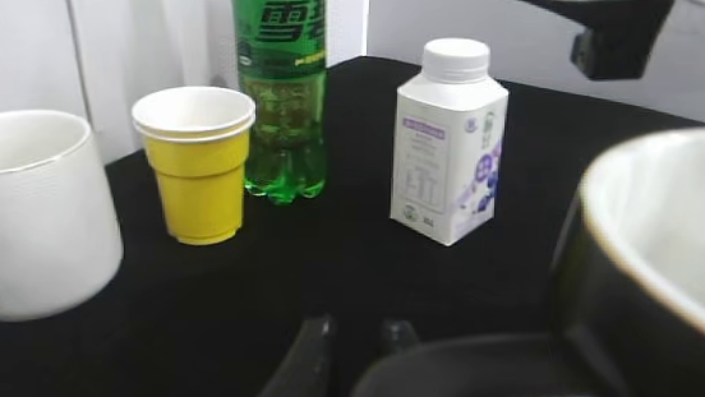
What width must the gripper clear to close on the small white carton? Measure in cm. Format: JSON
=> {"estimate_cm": 7}
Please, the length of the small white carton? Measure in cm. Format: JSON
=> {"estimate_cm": 13}
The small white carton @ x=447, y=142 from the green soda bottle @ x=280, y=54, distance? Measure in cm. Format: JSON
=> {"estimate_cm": 12}
